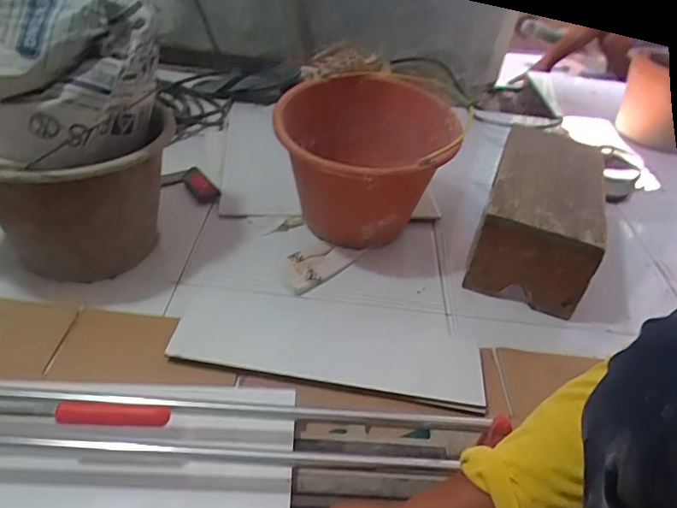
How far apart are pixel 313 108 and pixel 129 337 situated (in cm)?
45.4

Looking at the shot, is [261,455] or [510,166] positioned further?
[510,166]

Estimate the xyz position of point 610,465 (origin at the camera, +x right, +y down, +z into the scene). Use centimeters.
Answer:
(12.5, 9.8, 23.9)

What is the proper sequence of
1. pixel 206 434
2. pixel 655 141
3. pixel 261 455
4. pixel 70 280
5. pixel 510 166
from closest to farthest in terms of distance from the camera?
1. pixel 261 455
2. pixel 206 434
3. pixel 70 280
4. pixel 510 166
5. pixel 655 141

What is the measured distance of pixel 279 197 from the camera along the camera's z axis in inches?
51.08

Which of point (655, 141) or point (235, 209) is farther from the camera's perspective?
point (655, 141)

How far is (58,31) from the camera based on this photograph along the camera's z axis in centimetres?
57.5

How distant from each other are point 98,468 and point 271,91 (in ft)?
3.21

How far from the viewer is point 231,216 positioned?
910 mm

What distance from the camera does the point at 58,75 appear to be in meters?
0.60

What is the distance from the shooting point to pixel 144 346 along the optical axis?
662 mm

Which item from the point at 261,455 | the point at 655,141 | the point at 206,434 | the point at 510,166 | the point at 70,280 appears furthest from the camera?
the point at 655,141

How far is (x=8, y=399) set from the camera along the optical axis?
1.638 ft

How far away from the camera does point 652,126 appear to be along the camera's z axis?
1.38 m

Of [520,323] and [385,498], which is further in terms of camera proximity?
[520,323]

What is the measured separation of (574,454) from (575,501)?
3.3 centimetres

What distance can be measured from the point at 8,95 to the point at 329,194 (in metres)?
0.40

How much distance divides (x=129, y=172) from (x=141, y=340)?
0.704 ft

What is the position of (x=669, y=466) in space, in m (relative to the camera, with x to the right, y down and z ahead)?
(0.136, 0.087, 0.213)

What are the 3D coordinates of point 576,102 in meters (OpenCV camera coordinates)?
(0.724, -0.461, 1.576)

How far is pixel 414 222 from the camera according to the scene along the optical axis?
3.133 feet

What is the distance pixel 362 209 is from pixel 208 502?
1.484 ft

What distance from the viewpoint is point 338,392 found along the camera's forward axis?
630 mm
